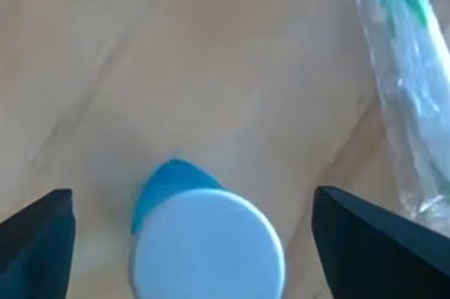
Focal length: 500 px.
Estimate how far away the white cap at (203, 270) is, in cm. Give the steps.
Real size ≈ 2.2 cm
Edges: (131, 270), (284, 270)
Size in the image = 284 − 131 = 153 px
Distance = focal length × real size ÷ size in the image = 500 × 2.2 ÷ 153 = 7.2 cm
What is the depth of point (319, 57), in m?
0.165
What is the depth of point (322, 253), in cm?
10.1
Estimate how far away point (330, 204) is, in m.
0.097
